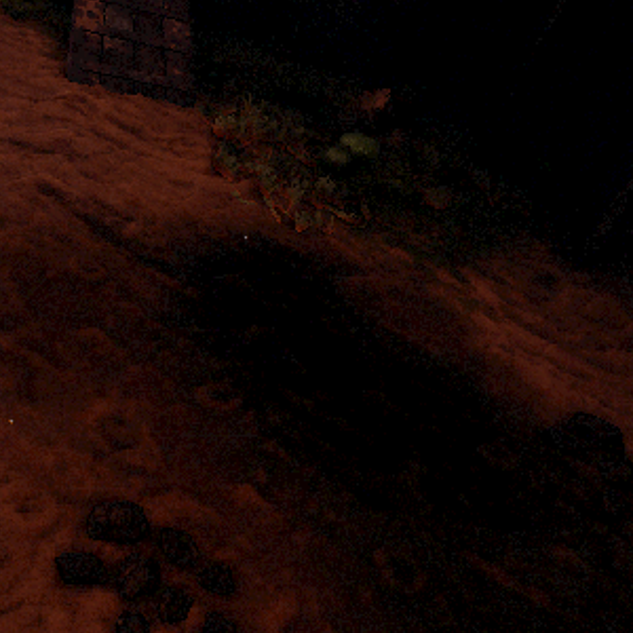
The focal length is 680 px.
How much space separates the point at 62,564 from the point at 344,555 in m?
1.06

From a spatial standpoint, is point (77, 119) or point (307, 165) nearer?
point (77, 119)

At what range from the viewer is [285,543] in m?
2.65

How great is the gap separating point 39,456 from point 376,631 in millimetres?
1329

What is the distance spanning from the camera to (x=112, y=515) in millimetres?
2348

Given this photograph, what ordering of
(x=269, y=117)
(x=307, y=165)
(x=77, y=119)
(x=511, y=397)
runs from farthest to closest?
(x=269, y=117) → (x=307, y=165) → (x=77, y=119) → (x=511, y=397)

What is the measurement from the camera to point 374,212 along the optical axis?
16.9 ft

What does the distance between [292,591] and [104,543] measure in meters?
0.67

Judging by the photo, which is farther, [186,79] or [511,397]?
[186,79]

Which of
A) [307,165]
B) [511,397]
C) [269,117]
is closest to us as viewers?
[511,397]

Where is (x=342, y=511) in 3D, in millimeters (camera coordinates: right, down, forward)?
(76, 755, 2890)

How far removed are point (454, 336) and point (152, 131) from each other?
8.44ft

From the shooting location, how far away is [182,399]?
9.75ft

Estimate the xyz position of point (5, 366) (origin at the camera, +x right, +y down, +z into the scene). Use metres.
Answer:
(-1.30, 0.20, 2.70)

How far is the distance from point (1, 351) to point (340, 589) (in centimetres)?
162

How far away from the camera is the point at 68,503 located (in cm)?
239

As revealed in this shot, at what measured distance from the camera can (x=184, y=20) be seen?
19.3 feet

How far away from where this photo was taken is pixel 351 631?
252 cm

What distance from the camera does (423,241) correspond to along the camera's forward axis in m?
5.06

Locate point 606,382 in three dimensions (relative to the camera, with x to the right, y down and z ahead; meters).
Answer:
(1.68, 0.35, 4.48)

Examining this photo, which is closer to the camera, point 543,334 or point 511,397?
point 511,397

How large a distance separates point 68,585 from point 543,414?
2.65m

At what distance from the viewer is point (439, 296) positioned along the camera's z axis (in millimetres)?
4539
